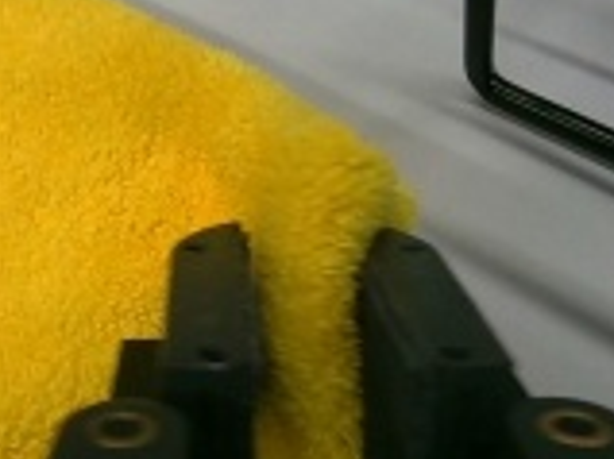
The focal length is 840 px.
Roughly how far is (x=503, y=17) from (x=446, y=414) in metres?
0.090

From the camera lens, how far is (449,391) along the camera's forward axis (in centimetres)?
7.3

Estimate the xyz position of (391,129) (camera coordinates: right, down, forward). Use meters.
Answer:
(0.013, -0.016, 0.136)

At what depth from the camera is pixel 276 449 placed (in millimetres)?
89

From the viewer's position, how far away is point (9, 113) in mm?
125

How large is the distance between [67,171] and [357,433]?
0.057 metres

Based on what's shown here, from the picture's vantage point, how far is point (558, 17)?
14.3cm

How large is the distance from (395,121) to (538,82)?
23 mm

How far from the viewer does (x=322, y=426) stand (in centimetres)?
8.8

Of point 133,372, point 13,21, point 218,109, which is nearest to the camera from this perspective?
point 133,372

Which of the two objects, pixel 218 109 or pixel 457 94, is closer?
pixel 218 109

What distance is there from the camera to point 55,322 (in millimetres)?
104

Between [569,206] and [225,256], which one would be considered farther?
[569,206]

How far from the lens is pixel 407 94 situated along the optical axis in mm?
139

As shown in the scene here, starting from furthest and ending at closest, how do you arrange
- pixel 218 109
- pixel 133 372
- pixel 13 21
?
pixel 13 21 > pixel 218 109 > pixel 133 372

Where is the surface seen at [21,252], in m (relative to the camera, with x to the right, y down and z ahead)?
(-0.039, 0.003, 0.112)

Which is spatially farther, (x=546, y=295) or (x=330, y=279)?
(x=546, y=295)

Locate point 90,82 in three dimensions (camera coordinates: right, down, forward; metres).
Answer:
(-0.032, -0.022, 0.121)

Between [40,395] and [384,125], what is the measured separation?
69 mm

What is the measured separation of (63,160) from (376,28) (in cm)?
6.0

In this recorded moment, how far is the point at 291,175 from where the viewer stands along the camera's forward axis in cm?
9.8

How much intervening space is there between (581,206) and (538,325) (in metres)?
0.020

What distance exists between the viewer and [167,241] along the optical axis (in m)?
0.107
